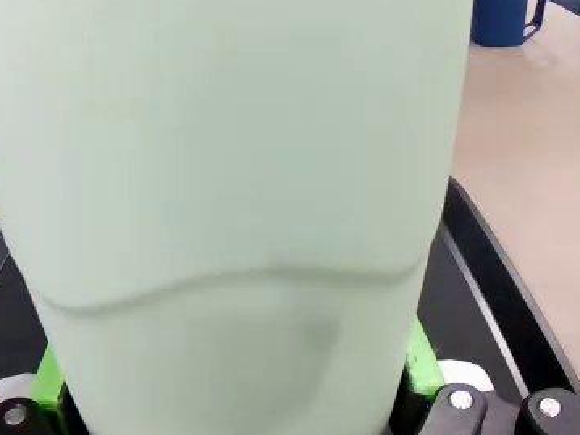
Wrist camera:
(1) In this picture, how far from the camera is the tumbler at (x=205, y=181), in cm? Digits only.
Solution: 6.8
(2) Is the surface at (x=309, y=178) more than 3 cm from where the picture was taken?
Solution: yes
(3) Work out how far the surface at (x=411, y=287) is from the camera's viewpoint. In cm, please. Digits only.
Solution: 9.2
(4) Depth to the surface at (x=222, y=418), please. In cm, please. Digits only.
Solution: 9.3
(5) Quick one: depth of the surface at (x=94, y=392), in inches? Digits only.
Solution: 3.7
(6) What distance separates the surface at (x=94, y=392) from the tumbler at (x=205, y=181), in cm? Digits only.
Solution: 4.9
